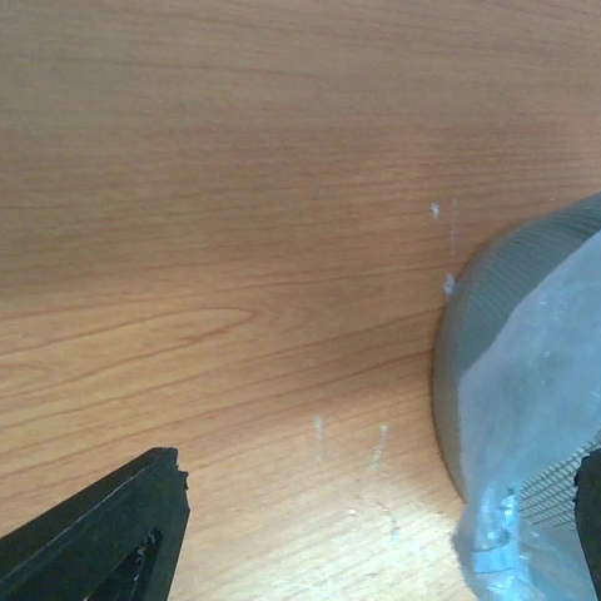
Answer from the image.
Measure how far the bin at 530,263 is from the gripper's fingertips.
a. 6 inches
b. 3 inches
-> a
